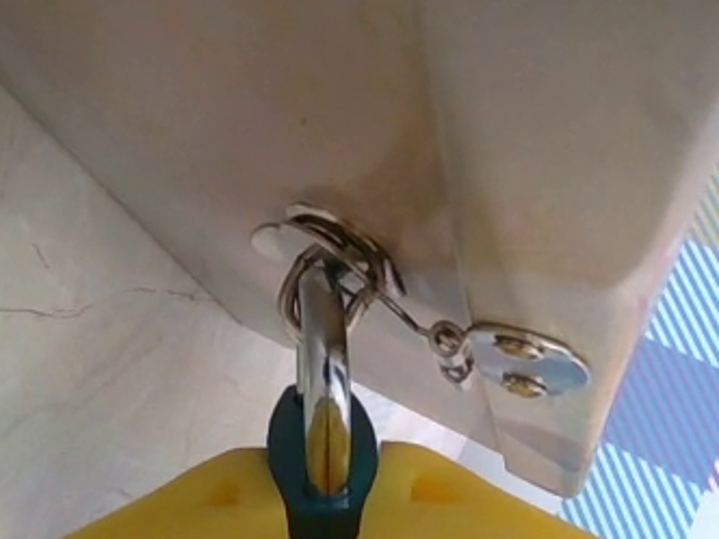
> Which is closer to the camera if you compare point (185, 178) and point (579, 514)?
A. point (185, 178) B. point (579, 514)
A.
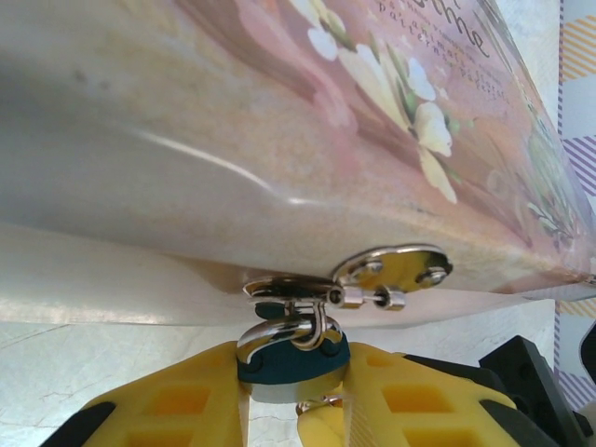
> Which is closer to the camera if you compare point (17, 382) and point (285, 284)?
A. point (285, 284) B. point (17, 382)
A.
